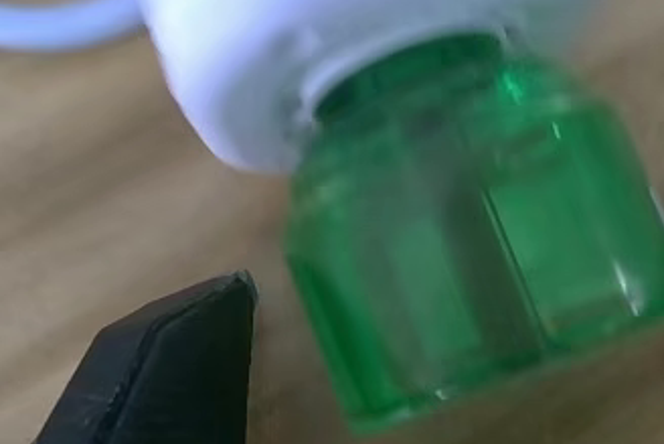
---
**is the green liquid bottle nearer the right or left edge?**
Right

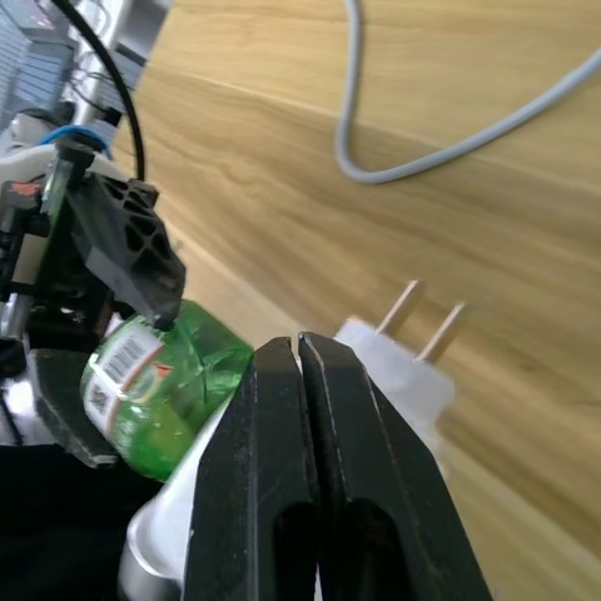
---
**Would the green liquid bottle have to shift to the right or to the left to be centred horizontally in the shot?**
Right

